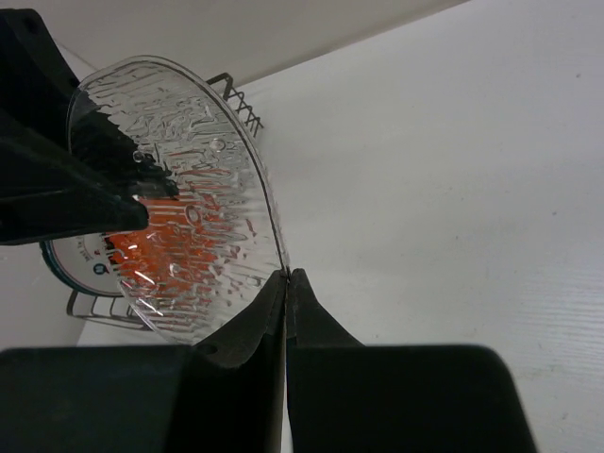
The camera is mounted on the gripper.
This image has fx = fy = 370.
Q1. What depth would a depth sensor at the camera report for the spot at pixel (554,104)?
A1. 37.5 centimeters.

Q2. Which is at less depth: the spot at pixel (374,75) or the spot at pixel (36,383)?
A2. The spot at pixel (36,383).

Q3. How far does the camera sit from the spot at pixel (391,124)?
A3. 49.3 centimeters.

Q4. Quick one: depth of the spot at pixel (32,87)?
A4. 19.7 centimeters.

